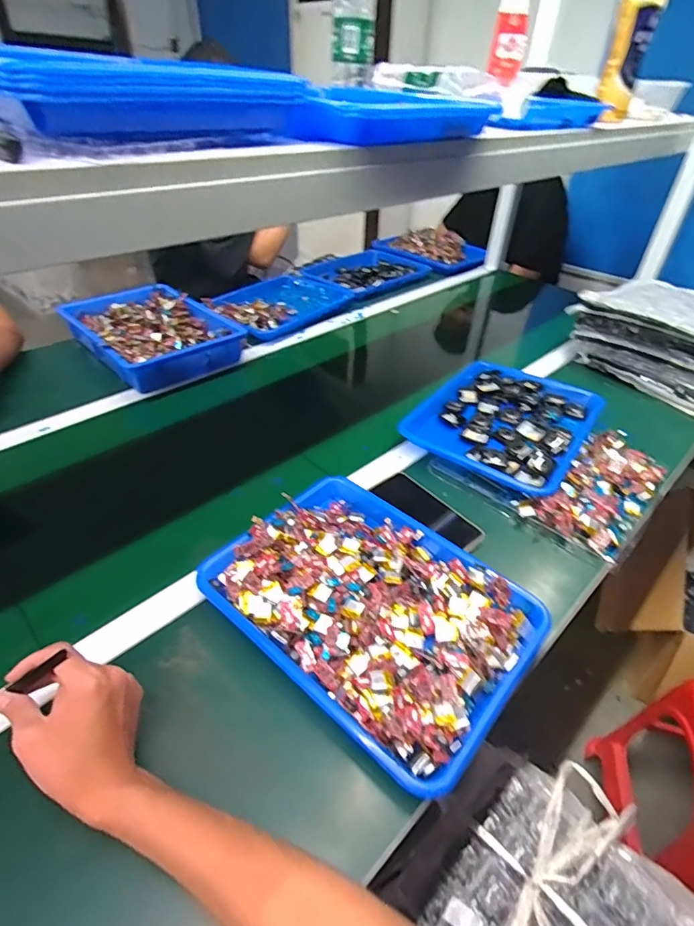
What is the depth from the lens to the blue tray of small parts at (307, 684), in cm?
53.7
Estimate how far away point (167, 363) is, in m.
0.981
